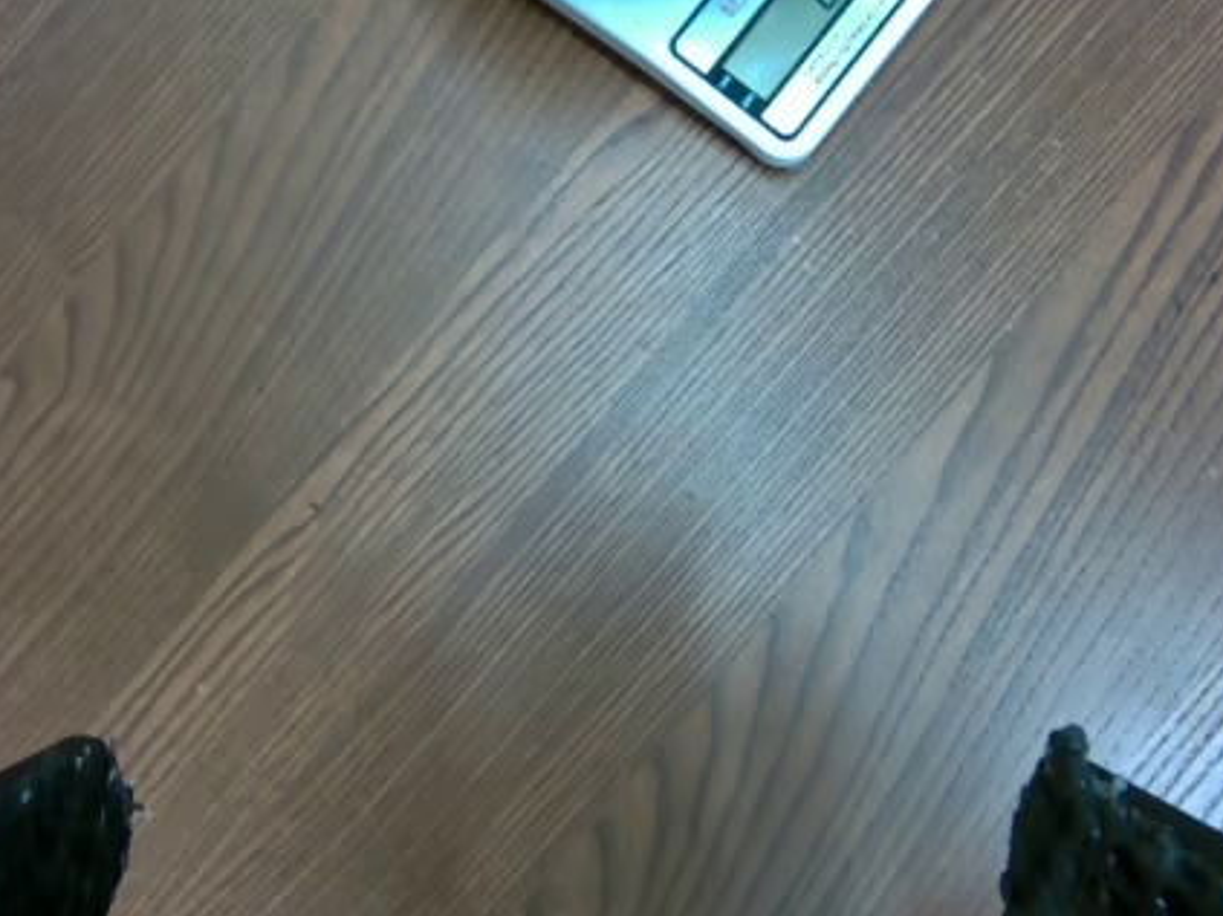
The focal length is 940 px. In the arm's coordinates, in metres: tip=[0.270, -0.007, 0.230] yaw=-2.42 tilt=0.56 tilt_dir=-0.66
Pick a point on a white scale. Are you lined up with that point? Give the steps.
White scale: at (761, 13)
Where the gripper would land: (652, 603)
Gap right in the image ≈ 0.038 m
Gap up in the image ≈ 0.208 m
Image right, in the arm's axes = (cos(yaw), sin(yaw)) = (cos(-2.42), sin(-2.42)) = (-0.751, -0.661)
Image up, in the arm's axes = (-sin(yaw), cos(yaw)) = (0.661, -0.751)
Move = gap right × image right + gap up × image up = 0.038 × (-0.751, -0.661) + 0.208 × (0.661, -0.751) = (0.109, -0.181) m
Goal = tip + move = (0.270, -0.007) + (0.109, -0.181) = (0.379, -0.188) m
Distance to move = √(0.109² + (-0.181)²) = 0.211 m
Lined up (within 0.02 m)? 0.211 ≥ 0.02, so no
